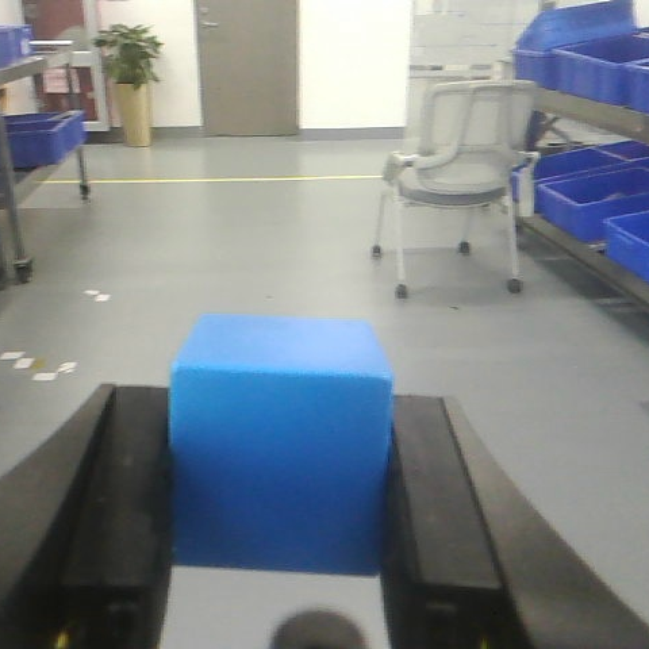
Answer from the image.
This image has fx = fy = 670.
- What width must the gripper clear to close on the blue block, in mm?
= 32
